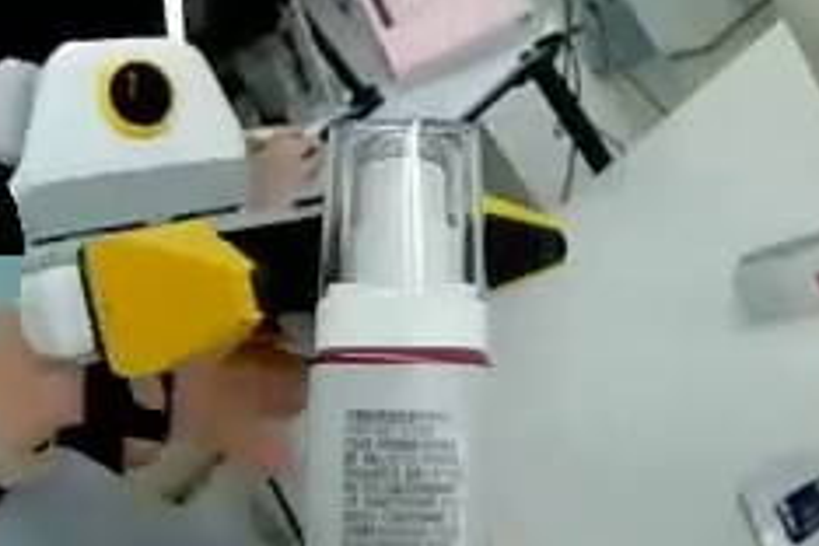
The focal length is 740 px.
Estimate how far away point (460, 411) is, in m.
0.105
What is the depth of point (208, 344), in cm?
13.0
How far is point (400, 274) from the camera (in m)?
0.111
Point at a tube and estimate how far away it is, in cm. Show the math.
Pixel: (400, 348)
Endpoints: (311, 487), (472, 485)
Span in the image = sqrt((472 - 311)^2 + (487 - 485)^2) = 161 px
Real span: about 2.3 cm
Distance = focal length * real span / span in the image = 740 * 2.3 / 161 = 10.6 cm
